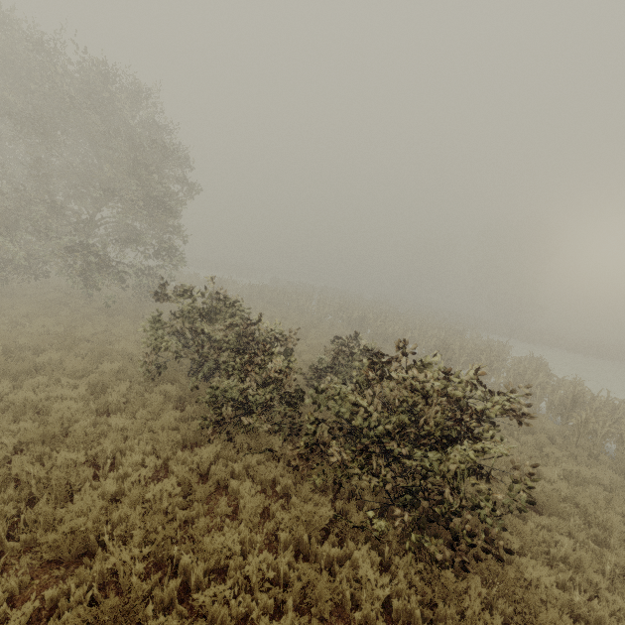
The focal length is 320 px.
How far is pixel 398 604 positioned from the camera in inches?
186

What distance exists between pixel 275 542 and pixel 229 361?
4.32m

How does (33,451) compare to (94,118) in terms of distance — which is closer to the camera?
(33,451)

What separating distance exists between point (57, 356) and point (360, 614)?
35.1 ft

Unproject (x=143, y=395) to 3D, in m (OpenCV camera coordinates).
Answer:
(-5.17, 2.54, 9.70)

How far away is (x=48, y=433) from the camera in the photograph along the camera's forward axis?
6.48 m

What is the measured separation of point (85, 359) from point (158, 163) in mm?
12000

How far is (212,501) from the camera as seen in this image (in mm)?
6243

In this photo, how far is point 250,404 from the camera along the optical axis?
26.1 ft

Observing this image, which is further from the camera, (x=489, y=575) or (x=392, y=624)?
(x=489, y=575)

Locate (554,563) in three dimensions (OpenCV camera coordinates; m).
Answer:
(4.53, 4.73, 5.96)

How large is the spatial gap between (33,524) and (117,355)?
7.57 m

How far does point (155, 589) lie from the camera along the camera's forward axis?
14.8 feet

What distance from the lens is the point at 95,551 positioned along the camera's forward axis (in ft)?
15.9

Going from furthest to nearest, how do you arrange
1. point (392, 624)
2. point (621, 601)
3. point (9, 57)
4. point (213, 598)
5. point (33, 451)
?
point (9, 57) → point (33, 451) → point (621, 601) → point (392, 624) → point (213, 598)

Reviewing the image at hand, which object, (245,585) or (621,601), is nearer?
(245,585)

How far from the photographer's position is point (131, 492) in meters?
5.50

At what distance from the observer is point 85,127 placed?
49.1ft

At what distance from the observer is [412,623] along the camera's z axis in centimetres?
470

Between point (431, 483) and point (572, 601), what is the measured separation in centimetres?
264

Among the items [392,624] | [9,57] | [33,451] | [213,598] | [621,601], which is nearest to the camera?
[213,598]

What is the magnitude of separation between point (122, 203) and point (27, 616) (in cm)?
1632
